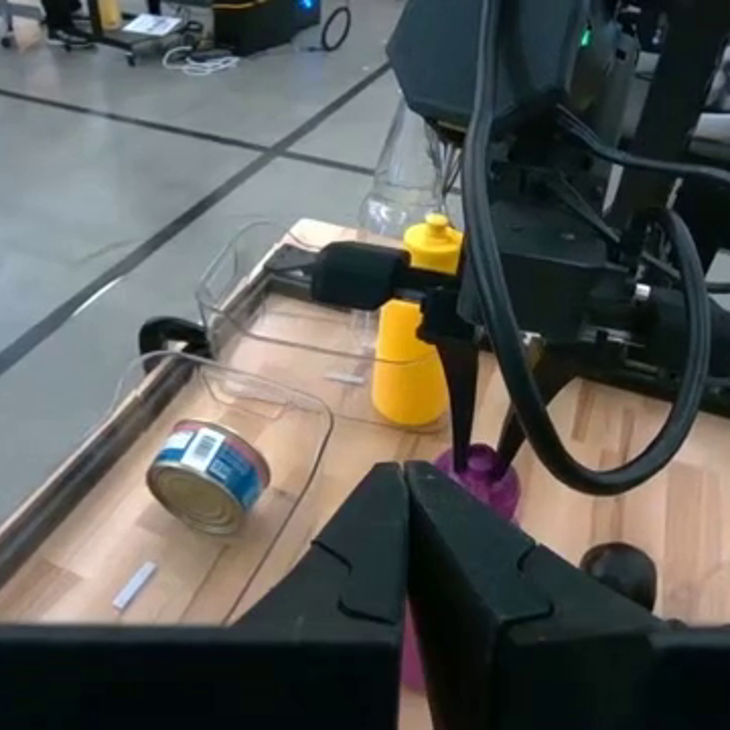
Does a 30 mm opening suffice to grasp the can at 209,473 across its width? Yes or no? no
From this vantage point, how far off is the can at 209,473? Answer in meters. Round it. 0.46
